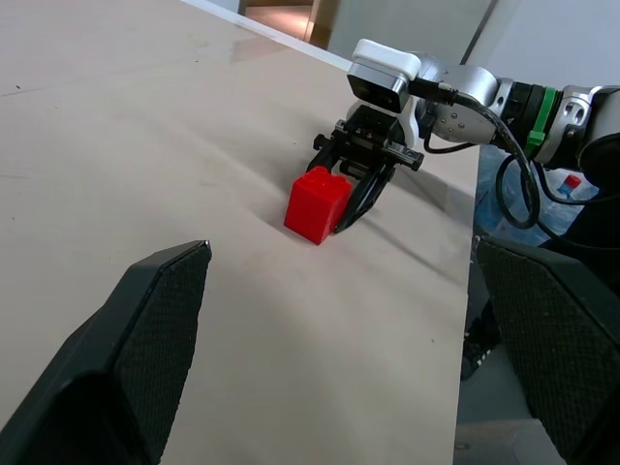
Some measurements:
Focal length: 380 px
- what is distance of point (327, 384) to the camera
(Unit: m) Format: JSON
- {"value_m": 0.189}
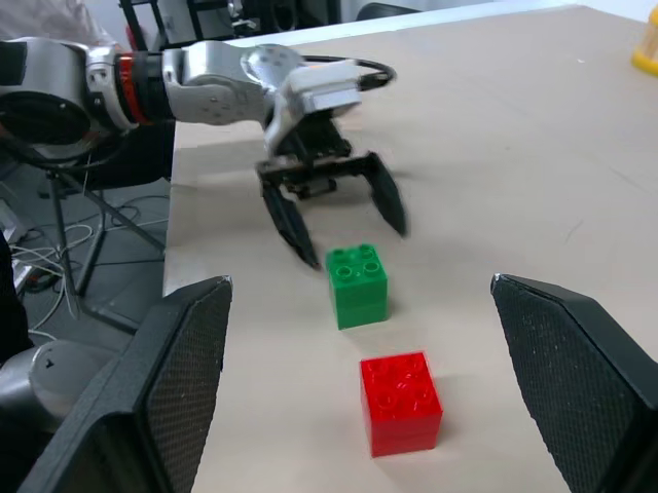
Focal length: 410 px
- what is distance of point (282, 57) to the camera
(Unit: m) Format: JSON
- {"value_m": 0.311}
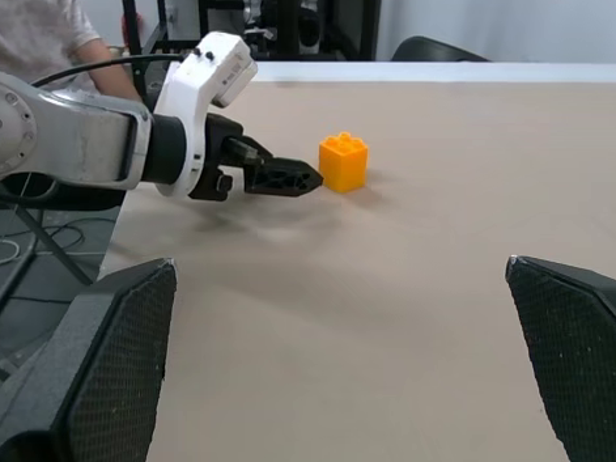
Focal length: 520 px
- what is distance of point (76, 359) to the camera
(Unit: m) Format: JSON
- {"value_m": 0.064}
